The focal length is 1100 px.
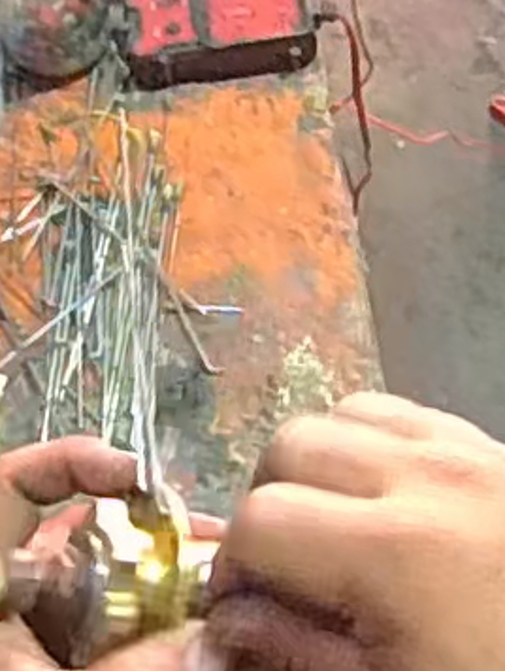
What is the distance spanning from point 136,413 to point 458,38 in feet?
2.67

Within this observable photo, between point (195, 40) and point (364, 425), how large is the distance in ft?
1.19

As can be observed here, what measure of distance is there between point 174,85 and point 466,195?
0.56 meters

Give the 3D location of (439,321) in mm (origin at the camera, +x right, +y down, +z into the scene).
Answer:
(184, -14, 1069)

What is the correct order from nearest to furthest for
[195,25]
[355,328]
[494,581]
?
[494,581]
[355,328]
[195,25]

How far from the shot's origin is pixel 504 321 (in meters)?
1.06

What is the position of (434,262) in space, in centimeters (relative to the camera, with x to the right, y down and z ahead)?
(18.3, -7.3, 109.9)

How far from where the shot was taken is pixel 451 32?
1227 millimetres

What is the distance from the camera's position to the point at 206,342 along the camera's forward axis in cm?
57.4

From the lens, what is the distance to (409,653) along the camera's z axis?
0.28 meters

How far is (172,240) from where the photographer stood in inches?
23.58

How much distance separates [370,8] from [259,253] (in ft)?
2.41

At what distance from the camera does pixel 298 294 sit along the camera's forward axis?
0.58 metres

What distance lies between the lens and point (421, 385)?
104.5 centimetres

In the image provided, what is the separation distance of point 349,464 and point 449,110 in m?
0.93

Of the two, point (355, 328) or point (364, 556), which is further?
point (355, 328)

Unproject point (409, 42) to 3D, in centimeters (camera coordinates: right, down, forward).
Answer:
(17.5, -32.6, 121.0)

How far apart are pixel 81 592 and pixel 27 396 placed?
9.36 inches

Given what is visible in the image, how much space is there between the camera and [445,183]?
1143 mm

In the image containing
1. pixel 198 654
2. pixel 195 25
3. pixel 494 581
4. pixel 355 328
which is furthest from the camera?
pixel 195 25

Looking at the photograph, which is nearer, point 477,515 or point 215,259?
point 477,515

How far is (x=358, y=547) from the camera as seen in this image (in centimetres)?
28.1
